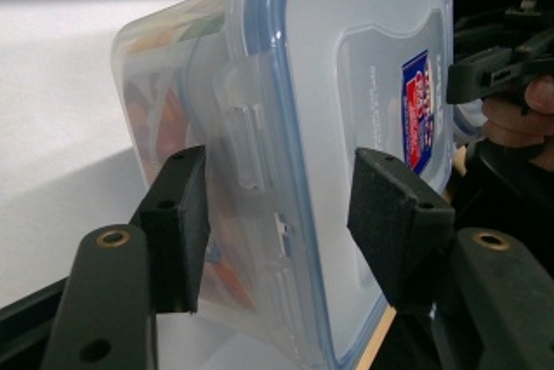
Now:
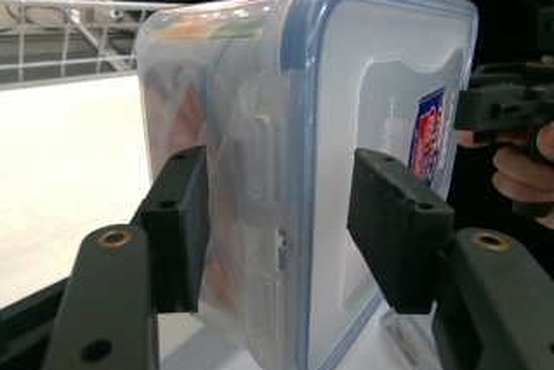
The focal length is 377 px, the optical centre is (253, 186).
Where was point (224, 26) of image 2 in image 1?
moved
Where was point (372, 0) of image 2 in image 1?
out of view
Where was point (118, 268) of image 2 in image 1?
on the gripper
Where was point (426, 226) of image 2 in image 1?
on the gripper
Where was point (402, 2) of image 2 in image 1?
out of view
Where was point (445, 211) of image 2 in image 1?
on the gripper
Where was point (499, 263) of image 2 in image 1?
on the gripper
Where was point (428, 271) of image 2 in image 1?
on the gripper
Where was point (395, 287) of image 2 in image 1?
on the gripper
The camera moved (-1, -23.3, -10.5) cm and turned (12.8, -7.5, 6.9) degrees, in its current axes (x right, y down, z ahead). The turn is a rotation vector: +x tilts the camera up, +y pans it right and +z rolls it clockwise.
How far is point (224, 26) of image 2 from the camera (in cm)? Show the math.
In image 1: it moved, so can't triangulate
Depth by eye ≈ 12.1 cm
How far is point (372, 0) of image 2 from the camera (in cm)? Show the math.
In image 1: out of view, so can't triangulate
Depth by eye ≈ 13.4 cm
